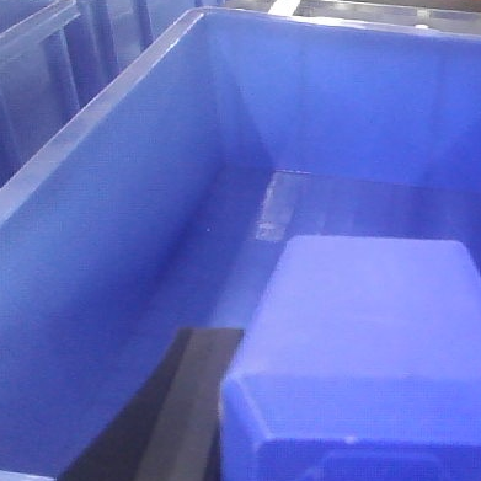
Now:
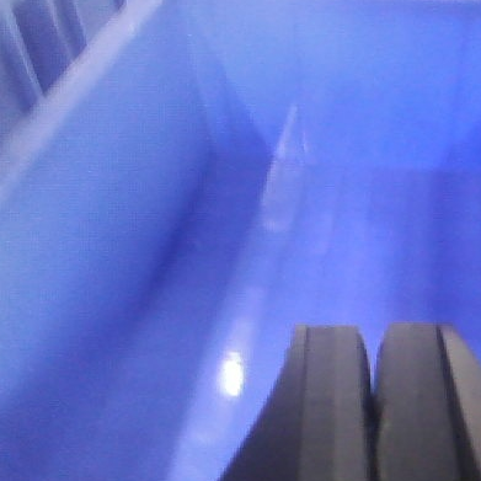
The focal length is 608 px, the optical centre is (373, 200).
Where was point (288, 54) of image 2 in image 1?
[295, 78]
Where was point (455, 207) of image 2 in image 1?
[431, 214]
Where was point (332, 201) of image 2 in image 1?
[325, 204]
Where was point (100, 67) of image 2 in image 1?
[146, 68]
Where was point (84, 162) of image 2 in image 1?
[129, 140]
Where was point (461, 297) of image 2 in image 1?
hidden
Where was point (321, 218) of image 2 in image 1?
[315, 217]
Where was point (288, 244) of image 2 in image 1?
[286, 235]
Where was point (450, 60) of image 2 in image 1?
[430, 89]
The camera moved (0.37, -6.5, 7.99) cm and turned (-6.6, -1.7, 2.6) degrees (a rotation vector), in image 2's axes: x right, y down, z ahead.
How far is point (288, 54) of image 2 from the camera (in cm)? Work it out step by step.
Match in image 1: (295, 78)
Lens distortion: small
Without the rotation = (295, 78) rotated by (6.6, 1.7, -2.6) degrees = (304, 7)
Shift in y = 7 - 54 = -47 px
Pixels from centre = 7 - 200 = -193 px
Depth = (focal length * move down - pixels from centre * move ahead) / shift = (608 * (-6.5) - (-193) * 7.99) / (-47) = (-3952 - (-1542.07)) / (-47) = -2409.93 / (-47) = 51.3 cm
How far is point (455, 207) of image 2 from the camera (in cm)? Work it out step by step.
Match in image 1: (431, 214)
Lens distortion: small
Without the rotation = (431, 214) rotated by (6.6, 1.7, -2.6) degrees = (449, 141)
Shift in y = 141 - 207 = -66 px
Pixels from centre = 141 - 200 = -59 px
Depth = (focal length * move down - pixels from centre * move ahead) / shift = (608 * (-6.5) - (-59) * 7.99) / (-66) = (-3952 - (-471.41)) / (-66) = -3480.59 / (-66) = 52.7 cm
